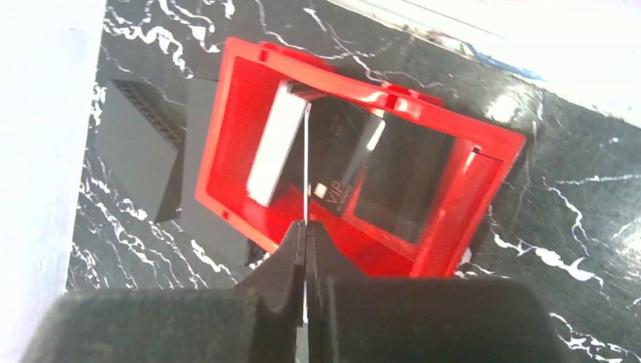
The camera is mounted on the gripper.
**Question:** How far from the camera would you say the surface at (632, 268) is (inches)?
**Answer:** 7.5 in

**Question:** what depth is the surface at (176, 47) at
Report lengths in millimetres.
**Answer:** 380 mm

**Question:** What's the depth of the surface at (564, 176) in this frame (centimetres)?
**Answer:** 20.3 cm

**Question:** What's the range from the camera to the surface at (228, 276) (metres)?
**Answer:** 0.378 m

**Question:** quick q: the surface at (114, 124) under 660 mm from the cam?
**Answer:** Yep

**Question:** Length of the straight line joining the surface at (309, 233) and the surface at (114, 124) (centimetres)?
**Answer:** 39.8 cm

